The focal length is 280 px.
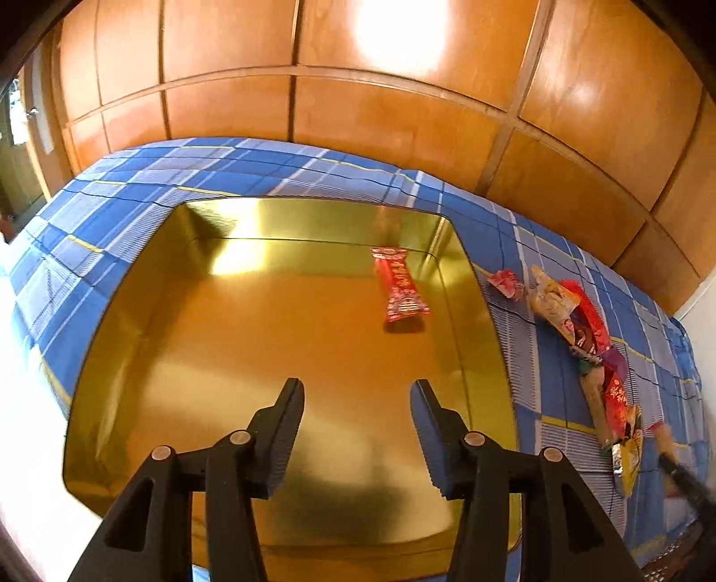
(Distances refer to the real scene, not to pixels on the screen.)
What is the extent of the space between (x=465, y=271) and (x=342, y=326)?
0.110 m

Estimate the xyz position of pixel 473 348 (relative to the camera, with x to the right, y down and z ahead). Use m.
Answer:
(0.088, 0.028, 0.193)

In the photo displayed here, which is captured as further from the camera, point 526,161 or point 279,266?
point 526,161

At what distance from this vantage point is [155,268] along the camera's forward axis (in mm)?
201

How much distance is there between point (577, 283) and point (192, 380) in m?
0.475

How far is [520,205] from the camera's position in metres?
0.429

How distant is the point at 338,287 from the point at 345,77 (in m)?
0.394

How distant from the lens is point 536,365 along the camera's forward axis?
0.225m

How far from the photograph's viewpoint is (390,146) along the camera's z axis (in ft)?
1.409

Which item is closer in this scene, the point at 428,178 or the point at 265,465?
the point at 265,465

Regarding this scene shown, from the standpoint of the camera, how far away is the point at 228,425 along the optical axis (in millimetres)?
163

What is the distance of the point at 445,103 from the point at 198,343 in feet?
1.583

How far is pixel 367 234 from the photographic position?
0.880 feet

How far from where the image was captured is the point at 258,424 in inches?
3.18

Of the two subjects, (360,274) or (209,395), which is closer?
(209,395)

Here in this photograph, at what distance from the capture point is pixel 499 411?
147 mm

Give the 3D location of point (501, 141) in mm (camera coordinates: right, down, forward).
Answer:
(249, -292, 356)
